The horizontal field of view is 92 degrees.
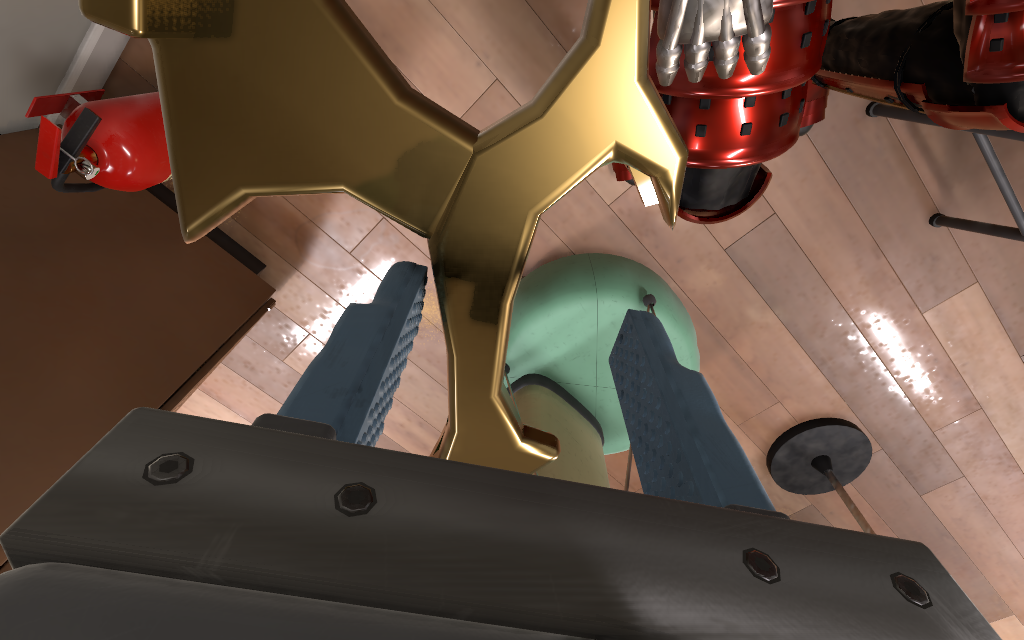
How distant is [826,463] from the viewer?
1.507 metres

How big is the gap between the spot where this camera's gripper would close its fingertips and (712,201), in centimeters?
48.5

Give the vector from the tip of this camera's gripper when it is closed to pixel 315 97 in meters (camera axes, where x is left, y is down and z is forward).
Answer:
(0.048, -0.049, -0.040)

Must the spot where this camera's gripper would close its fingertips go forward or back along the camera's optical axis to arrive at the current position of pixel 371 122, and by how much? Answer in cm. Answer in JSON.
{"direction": "back", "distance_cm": 3.8}

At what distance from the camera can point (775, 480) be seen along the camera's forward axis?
62.42 inches

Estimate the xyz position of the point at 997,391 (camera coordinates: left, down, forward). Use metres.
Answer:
(-1.408, 0.207, 1.431)

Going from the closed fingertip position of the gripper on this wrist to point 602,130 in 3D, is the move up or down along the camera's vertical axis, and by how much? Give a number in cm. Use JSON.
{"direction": "up", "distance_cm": 4.2}

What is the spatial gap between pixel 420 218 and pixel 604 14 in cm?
6.2

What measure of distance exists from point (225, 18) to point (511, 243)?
79 millimetres

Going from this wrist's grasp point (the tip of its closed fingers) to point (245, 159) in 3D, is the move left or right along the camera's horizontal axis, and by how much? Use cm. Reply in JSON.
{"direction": "left", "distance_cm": 6.8}

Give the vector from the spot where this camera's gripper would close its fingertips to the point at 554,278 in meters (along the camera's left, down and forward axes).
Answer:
(-0.096, -0.095, 1.000)

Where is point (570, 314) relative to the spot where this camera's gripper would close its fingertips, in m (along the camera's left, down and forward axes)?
(-0.127, -0.011, 0.945)

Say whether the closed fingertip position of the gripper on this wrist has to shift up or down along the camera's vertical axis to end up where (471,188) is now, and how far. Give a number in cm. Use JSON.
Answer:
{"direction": "up", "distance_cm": 3.1}

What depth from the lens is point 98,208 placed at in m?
1.001

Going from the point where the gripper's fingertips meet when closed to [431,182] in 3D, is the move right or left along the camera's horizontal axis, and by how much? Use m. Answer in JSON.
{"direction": "left", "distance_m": 0.023}

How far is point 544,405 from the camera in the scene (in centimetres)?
109.7

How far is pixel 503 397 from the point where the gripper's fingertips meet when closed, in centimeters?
2.7

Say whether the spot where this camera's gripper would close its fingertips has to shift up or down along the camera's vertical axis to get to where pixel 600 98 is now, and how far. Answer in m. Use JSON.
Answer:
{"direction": "up", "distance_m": 0.048}

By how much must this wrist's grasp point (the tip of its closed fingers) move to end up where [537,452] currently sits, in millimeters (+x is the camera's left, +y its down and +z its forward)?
(-5, 46, 13)
